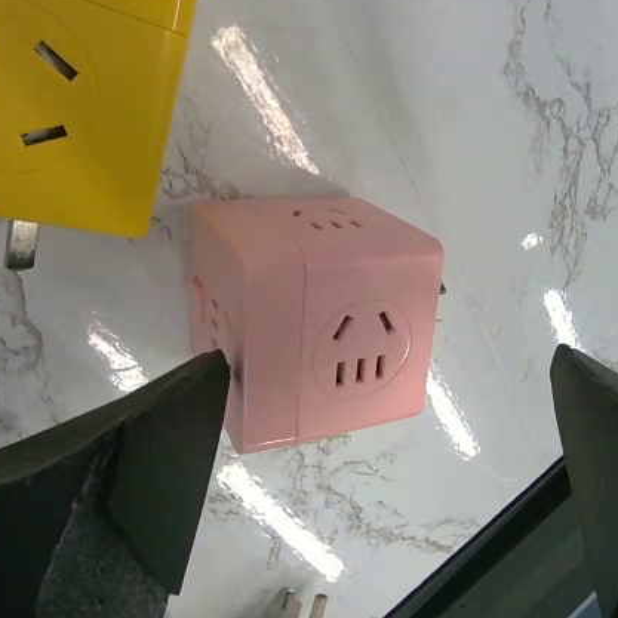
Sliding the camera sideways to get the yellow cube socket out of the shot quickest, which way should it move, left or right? right
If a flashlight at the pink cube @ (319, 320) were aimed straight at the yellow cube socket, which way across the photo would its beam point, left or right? left
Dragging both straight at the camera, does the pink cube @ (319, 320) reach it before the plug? yes
